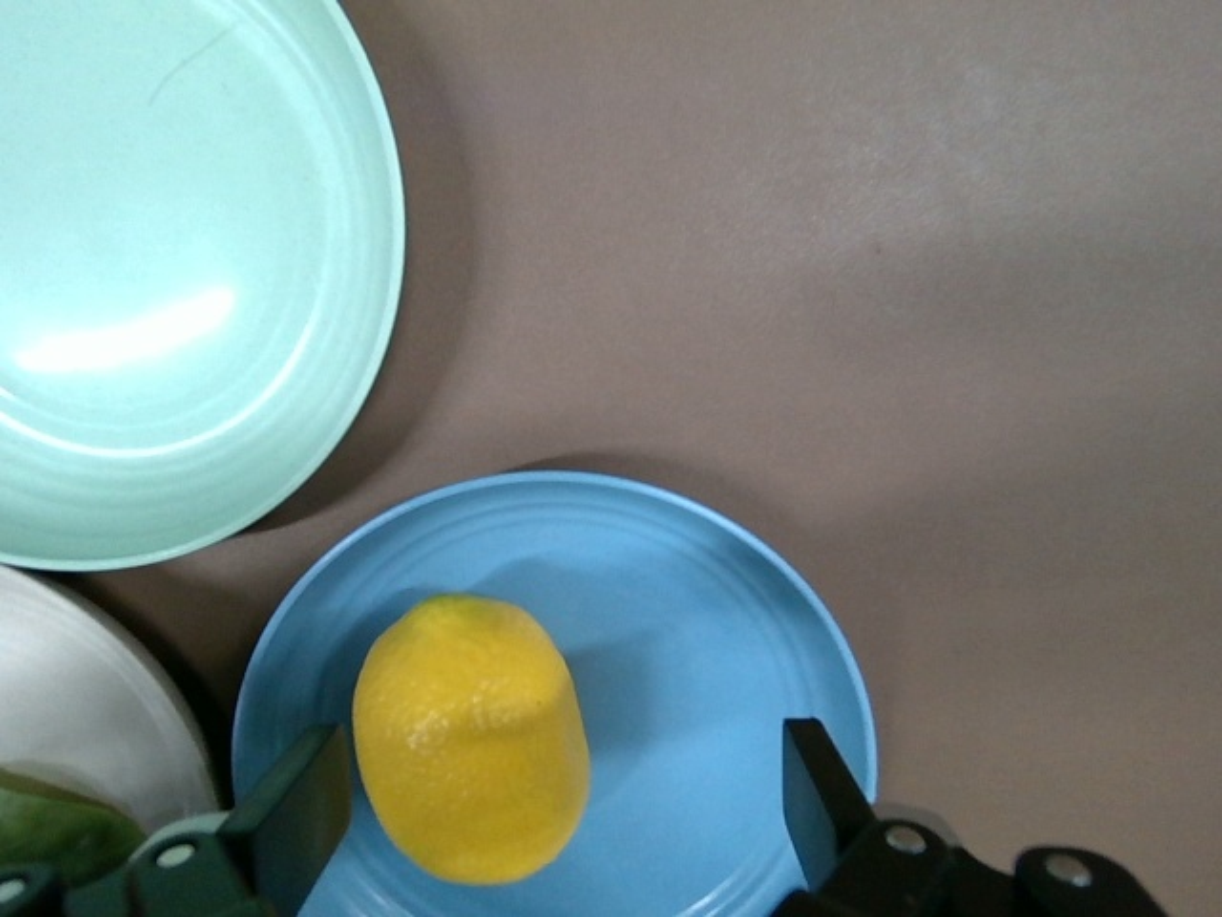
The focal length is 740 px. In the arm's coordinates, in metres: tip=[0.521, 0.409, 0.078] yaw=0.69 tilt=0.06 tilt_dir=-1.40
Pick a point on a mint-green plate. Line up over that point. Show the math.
Mint-green plate: at (201, 186)
Where the gripper would land: (585, 616)
Gap right in the picture ≈ -0.106 m
Gap up in the picture ≈ 0.130 m
Picture right, in the arm's axes = (cos(yaw), sin(yaw)) = (cos(0.69), sin(0.69)) = (0.771, 0.637)
Picture up, in the arm's axes = (-sin(yaw), cos(yaw)) = (-0.637, 0.771)
Move = gap right · picture right + gap up · picture up = -0.106 · (0.771, 0.637) + 0.130 · (-0.637, 0.771) = (-0.165, 0.033) m
New position = tip + move = (0.521, 0.409) + (-0.165, 0.033) = (0.356, 0.442) m
Length of the move = √((-0.165)² + 0.033²) = 0.168 m
Already lined up (within 0.02 m)? 0.168 ≥ 0.02, so no
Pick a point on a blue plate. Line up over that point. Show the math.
Blue plate: at (694, 639)
Where the gripper would land: (585, 616)
Gap right in the picture ≈ 0.034 m
Gap up in the picture ≈ -0.007 m
Picture right, in the arm's axes = (cos(yaw), sin(yaw)) = (cos(0.69), sin(0.69)) = (0.771, 0.637)
Picture up, in the arm's axes = (-sin(yaw), cos(yaw)) = (-0.637, 0.771)
Move = gap right · picture right + gap up · picture up = 0.034 · (0.771, 0.637) + (-0.007) · (-0.637, 0.771) = (0.031, 0.016) m
New position = tip + move = (0.521, 0.409) + (0.031, 0.016) = (0.552, 0.425) m
Length of the move = √(0.031² + 0.016²) = 0.035 m
Already lined up (within 0.02 m)? 0.035 ≥ 0.02, so no
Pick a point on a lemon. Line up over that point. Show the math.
Lemon: at (472, 755)
Where the gripper would land: (585, 616)
Gap right in the picture ≈ -0.024 m
Gap up in the picture ≈ -0.015 m
Picture right, in the arm's axes = (cos(yaw), sin(yaw)) = (cos(0.69), sin(0.69)) = (0.771, 0.637)
Picture up, in the arm's axes = (-sin(yaw), cos(yaw)) = (-0.637, 0.771)
Move = gap right · picture right + gap up · picture up = -0.024 · (0.771, 0.637) + (-0.015) · (-0.637, 0.771) = (-0.009, -0.027) m
New position = tip + move = (0.521, 0.409) + (-0.009, -0.027) = (0.512, 0.382) m
Length of the move = √((-0.009)² + (-0.027)²) = 0.028 m
Already lined up (within 0.02 m)? 0.028 ≥ 0.02, so no
